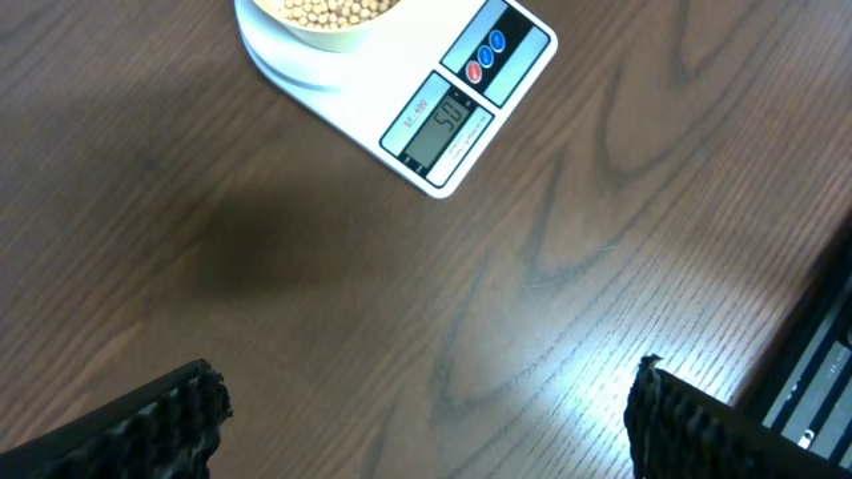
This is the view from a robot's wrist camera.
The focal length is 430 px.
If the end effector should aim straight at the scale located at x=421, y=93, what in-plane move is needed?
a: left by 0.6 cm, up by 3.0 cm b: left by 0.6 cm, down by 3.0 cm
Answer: a: left by 0.6 cm, up by 3.0 cm
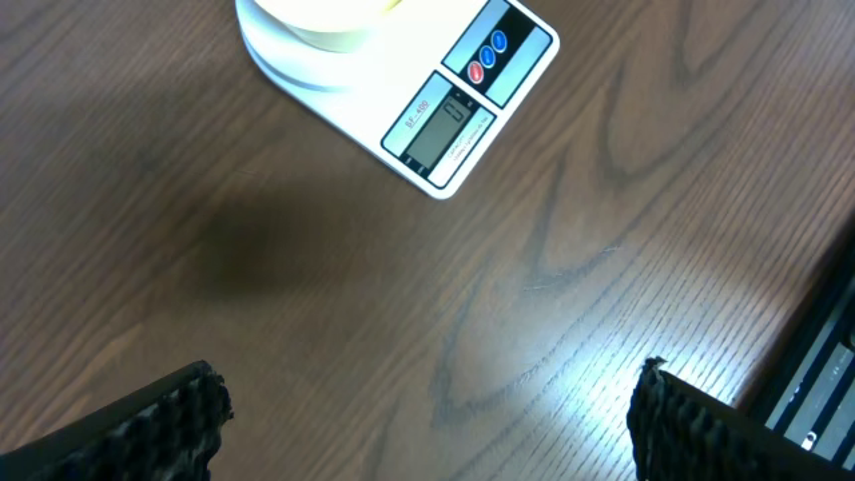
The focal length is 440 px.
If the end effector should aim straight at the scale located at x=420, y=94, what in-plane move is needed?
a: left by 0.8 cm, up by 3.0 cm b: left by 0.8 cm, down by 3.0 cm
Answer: a: left by 0.8 cm, up by 3.0 cm
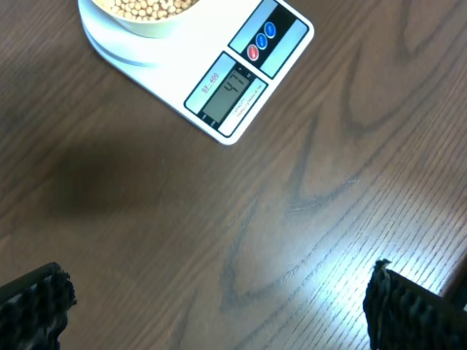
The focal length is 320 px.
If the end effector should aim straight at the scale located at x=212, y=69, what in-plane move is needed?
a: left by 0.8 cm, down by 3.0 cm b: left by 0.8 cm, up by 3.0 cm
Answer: b: left by 0.8 cm, up by 3.0 cm
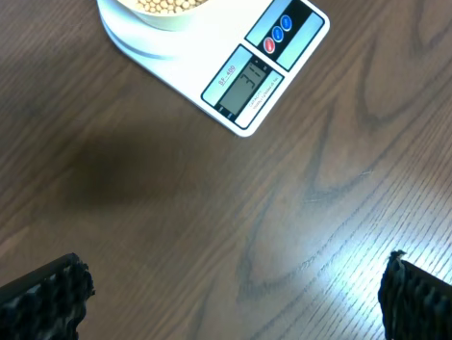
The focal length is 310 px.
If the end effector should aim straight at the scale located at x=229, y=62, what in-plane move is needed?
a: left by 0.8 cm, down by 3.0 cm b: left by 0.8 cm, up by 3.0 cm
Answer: b: left by 0.8 cm, up by 3.0 cm
